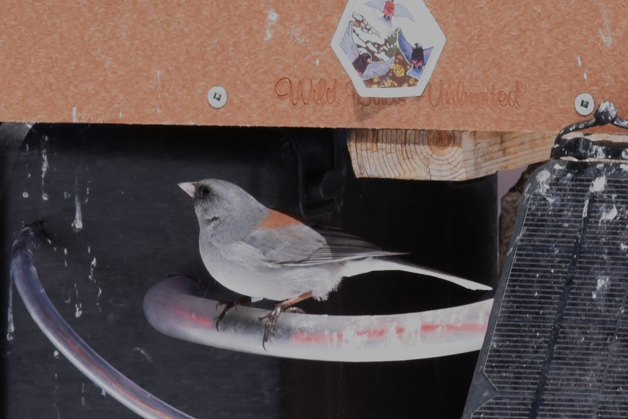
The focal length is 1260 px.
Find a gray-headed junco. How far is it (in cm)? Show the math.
Position in the image: (281, 251)
Opposite edges: (201, 229), (487, 289)
Apparent size = √((487 - 201)² + (289 - 229)²) = 292 px
Actual size ≈ 13.0 cm
Distance from the camera = focal length · actual size / apparent size = 1260 · 13.0 / 292 = 56.1 cm
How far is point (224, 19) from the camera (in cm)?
49.4
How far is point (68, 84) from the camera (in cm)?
49.7
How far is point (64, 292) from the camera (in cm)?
55.4
